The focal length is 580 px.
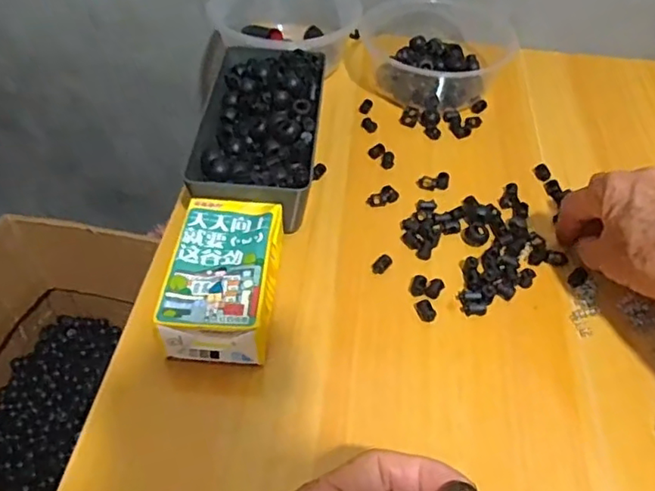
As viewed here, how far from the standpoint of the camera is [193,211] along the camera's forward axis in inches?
15.60

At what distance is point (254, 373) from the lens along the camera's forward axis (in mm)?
360

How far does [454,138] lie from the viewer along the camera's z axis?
52.5 cm

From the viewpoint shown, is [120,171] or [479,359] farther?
[120,171]

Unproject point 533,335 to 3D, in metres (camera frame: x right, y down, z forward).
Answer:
(0.138, 0.061, 0.391)

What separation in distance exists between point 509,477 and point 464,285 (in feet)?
0.428

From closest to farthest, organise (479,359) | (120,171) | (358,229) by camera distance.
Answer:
1. (479,359)
2. (358,229)
3. (120,171)

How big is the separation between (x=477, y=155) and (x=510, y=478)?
0.922 ft

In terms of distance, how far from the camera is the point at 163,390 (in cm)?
34.4

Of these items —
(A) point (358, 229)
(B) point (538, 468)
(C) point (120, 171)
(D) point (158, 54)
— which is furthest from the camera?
(C) point (120, 171)

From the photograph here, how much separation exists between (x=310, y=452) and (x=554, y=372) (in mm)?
164

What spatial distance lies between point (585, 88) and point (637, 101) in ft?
0.166

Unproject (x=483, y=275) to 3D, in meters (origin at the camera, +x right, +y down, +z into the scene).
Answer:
(0.110, 0.021, 0.412)

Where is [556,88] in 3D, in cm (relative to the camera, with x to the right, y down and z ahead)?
(23.2, -16.0, 59.2)

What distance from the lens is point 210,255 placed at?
0.372 metres

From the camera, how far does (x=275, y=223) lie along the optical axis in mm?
403

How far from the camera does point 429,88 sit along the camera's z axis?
552mm

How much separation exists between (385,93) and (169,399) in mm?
356

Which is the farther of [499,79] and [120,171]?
[120,171]

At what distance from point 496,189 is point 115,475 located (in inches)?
13.68

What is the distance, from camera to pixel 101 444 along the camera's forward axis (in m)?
0.318

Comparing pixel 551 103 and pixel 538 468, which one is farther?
pixel 551 103

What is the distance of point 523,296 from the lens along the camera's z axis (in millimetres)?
411
